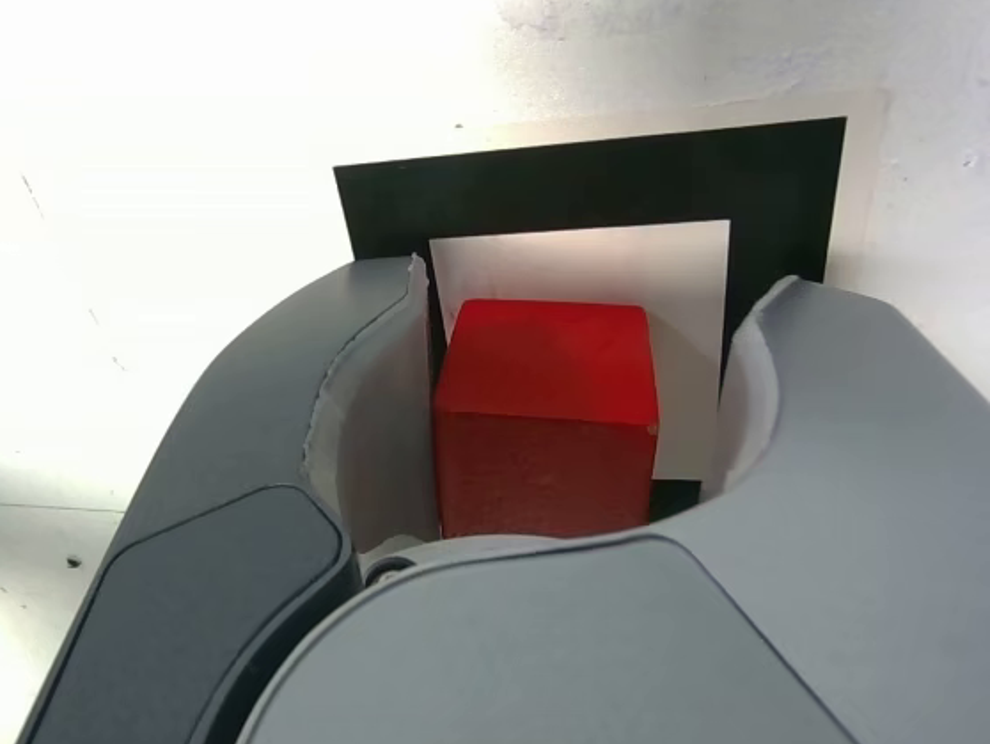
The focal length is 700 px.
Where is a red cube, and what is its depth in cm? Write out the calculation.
Position in the image: (547, 405)
Opposite edges: (435, 419), (657, 419)
Apparent span = 657 − 435 = 222 px
Real span ≈ 4.0 cm
Depth = focal length × real span ÷ apparent span = 700 × 4.0 ÷ 222 = 12.6 cm
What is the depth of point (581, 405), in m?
0.126
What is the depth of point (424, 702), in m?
0.053
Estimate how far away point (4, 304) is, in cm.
19.0
